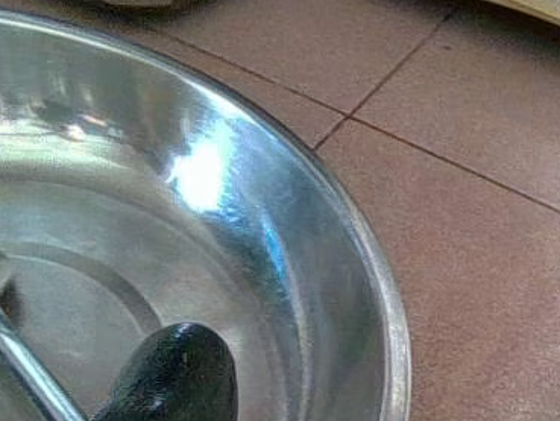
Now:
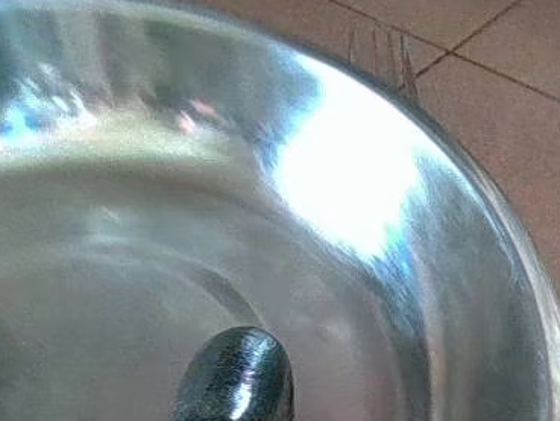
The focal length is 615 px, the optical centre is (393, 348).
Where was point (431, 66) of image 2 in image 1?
[331, 133]
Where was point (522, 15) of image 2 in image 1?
[415, 72]
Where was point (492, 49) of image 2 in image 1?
[389, 111]
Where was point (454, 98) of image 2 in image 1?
[355, 168]
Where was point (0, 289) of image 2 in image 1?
out of view
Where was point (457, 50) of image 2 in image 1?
[355, 114]
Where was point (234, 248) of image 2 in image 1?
moved
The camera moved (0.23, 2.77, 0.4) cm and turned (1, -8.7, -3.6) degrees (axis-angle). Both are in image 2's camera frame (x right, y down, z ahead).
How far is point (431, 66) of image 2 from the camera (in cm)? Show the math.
Same point in image 1: (331, 133)
Lens distortion: small
Corrected for the turn = (331, 133) rotated by (-1, 8.7, 3.6) degrees = (438, 145)
Shift in y = 145 − 66 = 79 px
Pixels from centre = 145 − 348 = -203 px
Depth = (focal length × move down − pixels from centre × move ahead) / shift = (615 × 2.77 − (-203) × 0.4) / 79 = (1703.55 − (-81.2)) / 79 = 1784.75 / 79 = 22.6 cm
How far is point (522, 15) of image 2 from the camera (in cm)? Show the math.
Same point in image 1: (415, 72)
Lens distortion: small
Corrected for the turn = (415, 72) rotated by (-1, 8.7, 3.6) degrees = (526, 85)
Shift in y = 85 − 15 = 70 px
Pixels from centre = 85 − 348 = -263 px
Depth = (focal length × move down − pixels from centre × move ahead) / shift = (615 × 2.77 − (-263) × 0.4) / 70 = (1703.55 − (-105.2)) / 70 = 1808.75 / 70 = 25.8 cm
